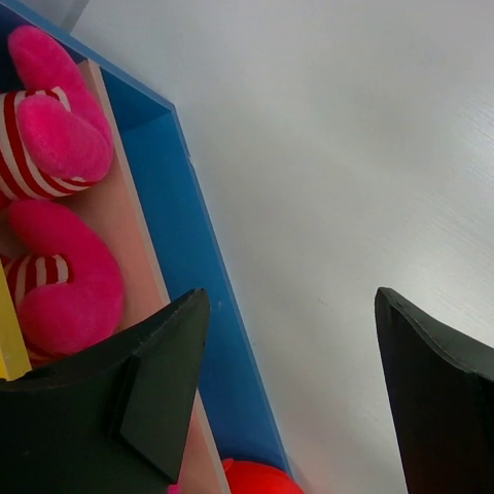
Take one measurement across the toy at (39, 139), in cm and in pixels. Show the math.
Real span ≈ 10.3 cm
Edge pixels: (9, 35), (56, 196)
Span in the image = √((56 - 9)² + (196 - 35)²) = 168 px
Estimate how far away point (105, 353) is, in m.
0.087
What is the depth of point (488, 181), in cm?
37.6
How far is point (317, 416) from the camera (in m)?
0.416
